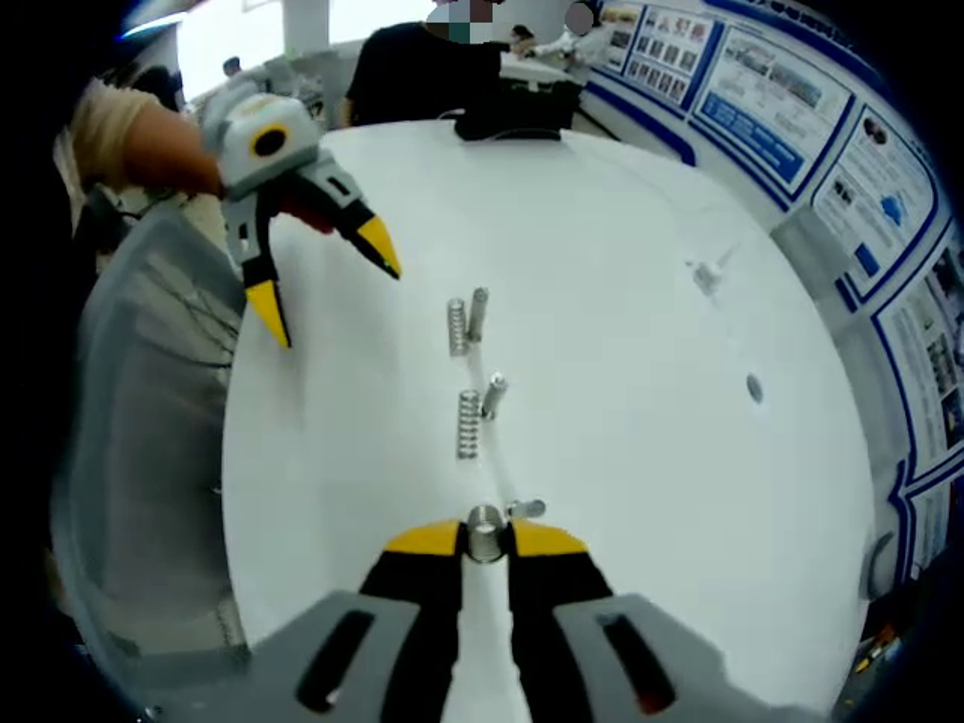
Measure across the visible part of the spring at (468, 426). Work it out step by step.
Real span ≈ 5.4 cm
Edge pixels: (467, 459), (470, 391)
Span in pixels = √((470 - 467)² + (459 - 391)²) = 68 px
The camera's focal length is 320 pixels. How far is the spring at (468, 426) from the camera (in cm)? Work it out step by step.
Distance from the camera = focal length · real span / span in pixels = 320 · 5.4 / 68 = 25.4 cm
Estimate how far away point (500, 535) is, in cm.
11.3
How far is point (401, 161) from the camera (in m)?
0.421
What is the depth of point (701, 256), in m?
0.417
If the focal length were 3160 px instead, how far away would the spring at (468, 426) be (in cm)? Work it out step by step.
Distance from the camera = focal length · real span / span in pixels = 3160 · 5.4 / 68 = 250.9 cm
